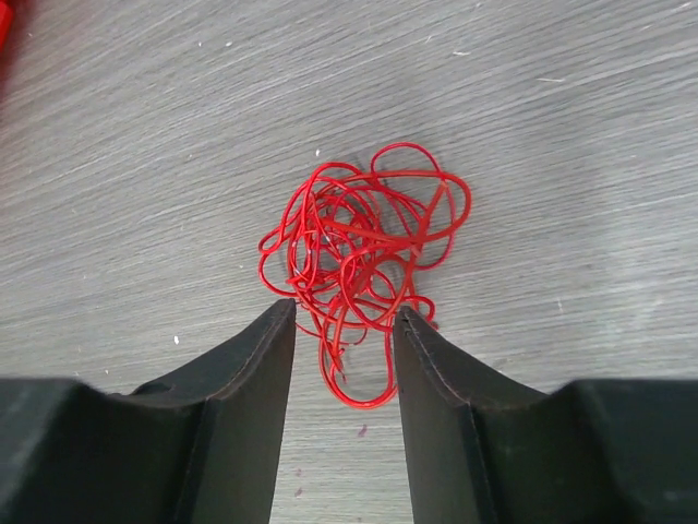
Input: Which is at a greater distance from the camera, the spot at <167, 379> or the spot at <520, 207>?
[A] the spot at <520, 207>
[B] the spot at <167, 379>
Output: [A]
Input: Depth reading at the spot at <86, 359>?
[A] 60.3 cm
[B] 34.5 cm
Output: [B]
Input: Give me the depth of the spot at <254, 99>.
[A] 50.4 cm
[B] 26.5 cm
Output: [B]
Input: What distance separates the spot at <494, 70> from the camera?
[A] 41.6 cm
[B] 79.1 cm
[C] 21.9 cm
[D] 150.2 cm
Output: [C]
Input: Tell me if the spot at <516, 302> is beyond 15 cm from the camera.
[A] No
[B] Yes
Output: [B]
